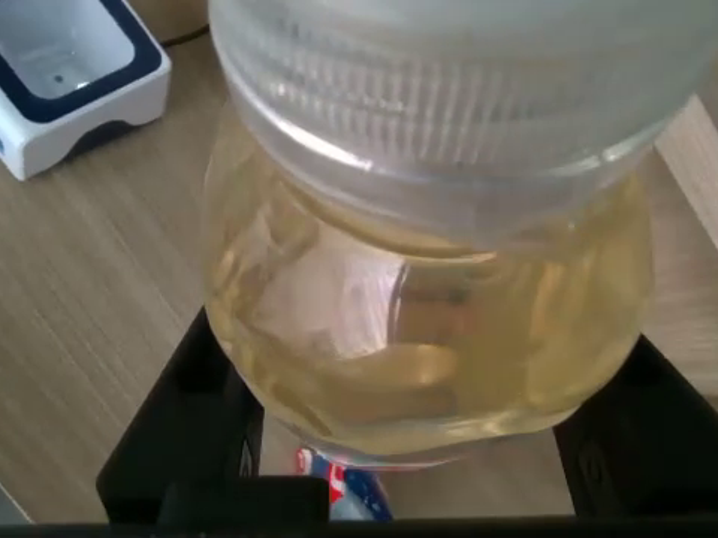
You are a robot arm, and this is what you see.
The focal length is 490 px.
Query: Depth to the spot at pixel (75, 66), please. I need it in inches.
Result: approximately 11.1in
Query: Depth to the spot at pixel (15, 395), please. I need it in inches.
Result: approximately 11.0in
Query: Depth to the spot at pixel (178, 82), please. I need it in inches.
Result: approximately 15.0in
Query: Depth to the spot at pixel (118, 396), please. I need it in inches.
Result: approximately 12.1in
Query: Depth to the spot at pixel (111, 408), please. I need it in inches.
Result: approximately 11.9in
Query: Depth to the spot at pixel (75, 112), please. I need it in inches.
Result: approximately 10.8in
